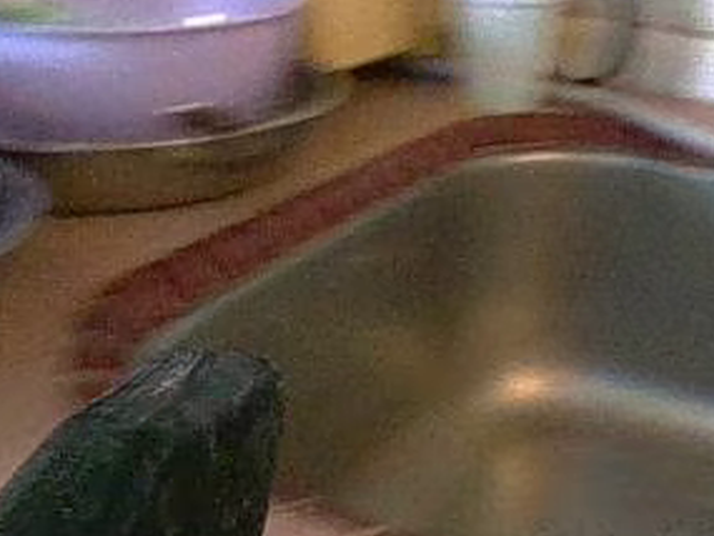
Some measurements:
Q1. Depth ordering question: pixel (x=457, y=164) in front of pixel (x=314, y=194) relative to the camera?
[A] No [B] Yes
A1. A

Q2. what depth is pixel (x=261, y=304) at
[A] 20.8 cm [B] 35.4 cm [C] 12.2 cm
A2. B

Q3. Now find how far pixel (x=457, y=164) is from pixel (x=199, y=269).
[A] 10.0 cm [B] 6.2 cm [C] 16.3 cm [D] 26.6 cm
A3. C

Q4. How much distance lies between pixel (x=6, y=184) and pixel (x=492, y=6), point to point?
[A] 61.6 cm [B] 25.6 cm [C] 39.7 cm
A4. B

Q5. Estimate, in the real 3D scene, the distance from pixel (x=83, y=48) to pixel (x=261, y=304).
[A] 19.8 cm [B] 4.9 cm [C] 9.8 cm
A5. C

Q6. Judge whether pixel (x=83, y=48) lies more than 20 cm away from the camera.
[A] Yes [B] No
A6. A

